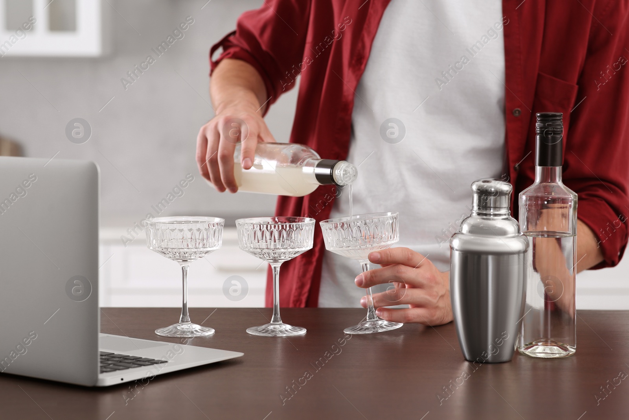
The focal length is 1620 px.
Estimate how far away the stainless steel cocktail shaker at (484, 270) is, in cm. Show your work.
Edge pixels: (488, 179), (488, 362)
Real size: about 18.9 cm
Size in the image = 362 - 179 = 183 px
Depth = focal length * real size / size in the image = 1620 * 18.9 / 183 = 167.3 cm
